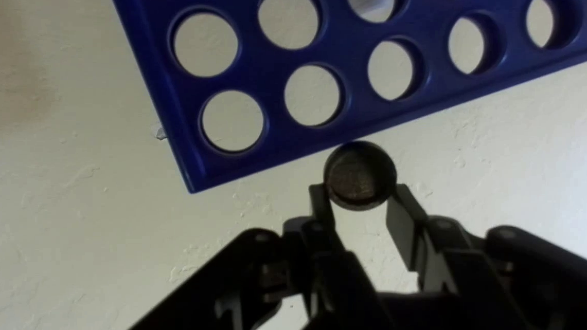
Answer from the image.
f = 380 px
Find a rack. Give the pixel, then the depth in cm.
(264, 75), 14.7 cm
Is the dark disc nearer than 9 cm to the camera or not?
no
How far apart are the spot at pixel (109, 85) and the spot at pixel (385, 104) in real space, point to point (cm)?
21.7
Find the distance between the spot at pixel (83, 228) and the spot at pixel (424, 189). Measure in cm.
28.9
